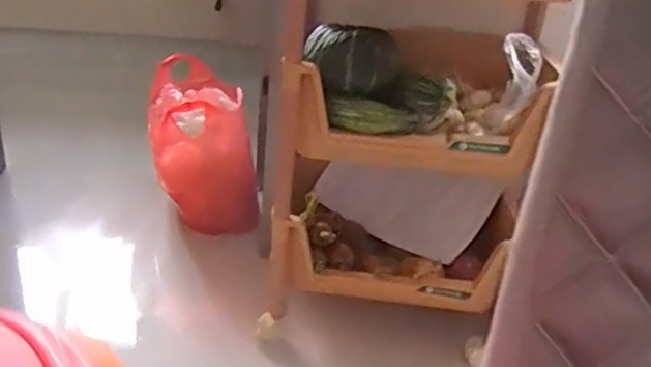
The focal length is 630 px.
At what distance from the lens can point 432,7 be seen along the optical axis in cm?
102.6

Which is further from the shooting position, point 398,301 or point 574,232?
point 398,301

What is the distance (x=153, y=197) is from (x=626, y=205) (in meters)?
1.562

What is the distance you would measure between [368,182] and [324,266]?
23.7 centimetres

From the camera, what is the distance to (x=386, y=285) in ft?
3.404

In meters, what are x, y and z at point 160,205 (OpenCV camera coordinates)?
(-0.455, 0.061, 1.666)

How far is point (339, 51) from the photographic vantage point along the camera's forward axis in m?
0.892

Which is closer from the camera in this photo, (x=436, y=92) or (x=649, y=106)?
(x=649, y=106)

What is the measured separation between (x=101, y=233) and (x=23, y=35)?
46.19 inches

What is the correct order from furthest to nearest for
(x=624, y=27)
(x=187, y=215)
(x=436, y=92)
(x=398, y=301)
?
1. (x=187, y=215)
2. (x=398, y=301)
3. (x=436, y=92)
4. (x=624, y=27)

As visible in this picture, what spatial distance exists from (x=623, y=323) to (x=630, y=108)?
79mm

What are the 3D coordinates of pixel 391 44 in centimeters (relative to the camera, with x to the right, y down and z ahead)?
(8.7, -19.4, 89.8)

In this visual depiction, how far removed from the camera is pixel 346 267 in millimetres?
1058

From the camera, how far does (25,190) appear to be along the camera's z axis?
1.601 m

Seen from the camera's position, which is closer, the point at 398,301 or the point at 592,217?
the point at 592,217

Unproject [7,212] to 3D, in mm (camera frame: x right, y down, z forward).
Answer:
(-831, 74, 1536)

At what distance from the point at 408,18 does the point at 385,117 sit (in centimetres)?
21.3

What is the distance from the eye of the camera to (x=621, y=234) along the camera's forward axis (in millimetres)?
235

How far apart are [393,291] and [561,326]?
0.805m

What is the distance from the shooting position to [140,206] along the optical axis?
1.664 meters

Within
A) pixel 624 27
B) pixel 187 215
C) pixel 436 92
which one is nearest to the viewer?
pixel 624 27

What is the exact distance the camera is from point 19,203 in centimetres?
155.5

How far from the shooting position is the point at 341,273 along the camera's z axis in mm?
1045
